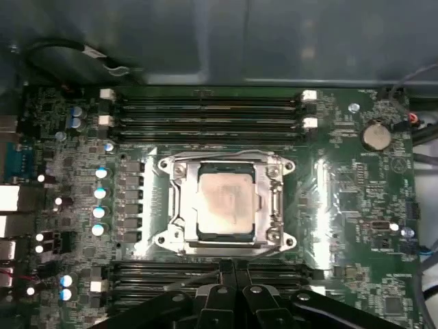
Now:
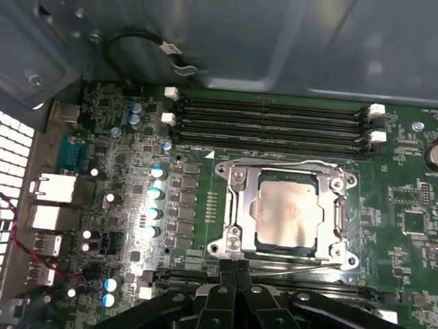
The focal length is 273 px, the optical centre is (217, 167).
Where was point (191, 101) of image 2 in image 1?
[130, 100]
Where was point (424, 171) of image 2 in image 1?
[360, 152]
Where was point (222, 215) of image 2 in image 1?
[166, 208]
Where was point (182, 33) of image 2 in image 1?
[101, 38]
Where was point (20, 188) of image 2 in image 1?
out of view
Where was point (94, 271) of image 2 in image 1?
[49, 270]
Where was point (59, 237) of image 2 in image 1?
[13, 242]
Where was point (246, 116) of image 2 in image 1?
[185, 111]
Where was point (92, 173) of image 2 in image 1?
[39, 179]
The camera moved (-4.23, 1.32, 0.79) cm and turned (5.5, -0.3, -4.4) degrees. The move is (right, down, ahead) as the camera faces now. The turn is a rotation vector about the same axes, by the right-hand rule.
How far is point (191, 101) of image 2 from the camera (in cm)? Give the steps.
Same point in image 1: (130, 100)
Lens distortion: small
Without the rotation = (130, 100) rotated by (-5.5, 0.3, 4.4) degrees = (138, 121)
Shift in x = 138 - 191 = -53 px
Pixels from centre = 138 - 217 = -79 px
Depth = (focal length * move right - pixels from centre * move ahead) / shift = (273 * (-4.23) - (-79) * 0.79) / (-53) = (-1154.79 - (-62.41)) / (-53) = -1092.38 / (-53) = 20.6 cm
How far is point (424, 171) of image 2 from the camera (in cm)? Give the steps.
Same point in image 1: (360, 152)
Lens distortion: small
Without the rotation = (360, 152) rotated by (-5.5, 0.3, 4.4) degrees = (362, 189)
Shift in x = 362 - 424 = -62 px
Pixels from centre = 362 - 217 = 145 px
Depth = (focal length * move right - pixels from centre * move ahead) / shift = (273 * (-4.23) - 145 * 0.79) / (-62) = (-1154.79 - 114.55) / (-62) = -1269.34 / (-62) = 20.5 cm
